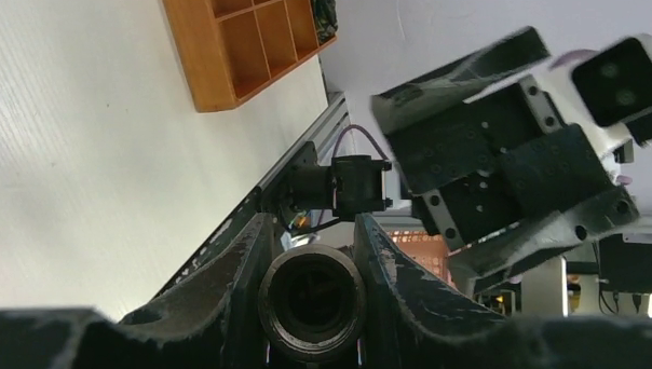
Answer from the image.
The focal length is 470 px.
Estimate, in the real 3D scene, the distance from the surface at (x=598, y=119) to the surface at (x=38, y=66). Measure in m.
0.366 m
Any idea how far the surface at (x=607, y=146) is from the surface at (x=549, y=120) in m?
0.040 m
If I'm looking through this camera, how far away is the surface at (x=248, y=74) in m?
0.531 m
